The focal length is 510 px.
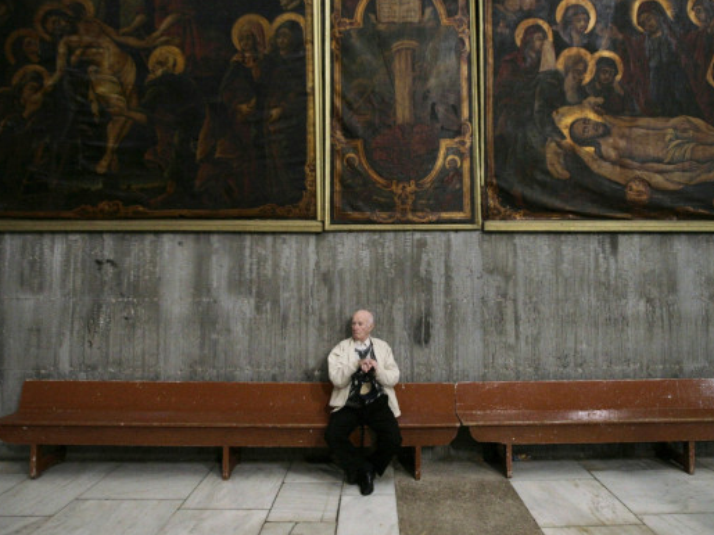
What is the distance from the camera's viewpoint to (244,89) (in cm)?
526

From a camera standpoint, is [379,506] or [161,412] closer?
[379,506]

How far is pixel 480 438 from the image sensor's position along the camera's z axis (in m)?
4.43

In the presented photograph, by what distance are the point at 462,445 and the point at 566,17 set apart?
441 centimetres

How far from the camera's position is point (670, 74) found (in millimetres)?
4992

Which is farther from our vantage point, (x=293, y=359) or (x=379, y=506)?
(x=293, y=359)

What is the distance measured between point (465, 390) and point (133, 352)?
130 inches

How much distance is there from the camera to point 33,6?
5418 mm

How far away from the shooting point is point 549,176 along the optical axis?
506 centimetres

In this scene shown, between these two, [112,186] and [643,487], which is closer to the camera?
[643,487]

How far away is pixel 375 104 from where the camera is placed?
5.15m

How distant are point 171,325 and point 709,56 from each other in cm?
609

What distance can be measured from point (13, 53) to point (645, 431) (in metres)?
7.10

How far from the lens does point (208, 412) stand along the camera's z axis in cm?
501

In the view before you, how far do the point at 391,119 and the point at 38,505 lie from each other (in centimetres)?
447

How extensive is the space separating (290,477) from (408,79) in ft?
12.9

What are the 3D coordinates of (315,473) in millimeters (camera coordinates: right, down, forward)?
(-361, 1847, 4681)

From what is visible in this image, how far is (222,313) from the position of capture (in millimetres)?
5279

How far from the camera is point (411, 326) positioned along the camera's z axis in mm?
5132

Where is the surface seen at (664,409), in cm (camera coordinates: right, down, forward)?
(294, 135, 473)

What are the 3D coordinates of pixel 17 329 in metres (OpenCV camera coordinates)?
(-3.38, 0.61, 5.39)
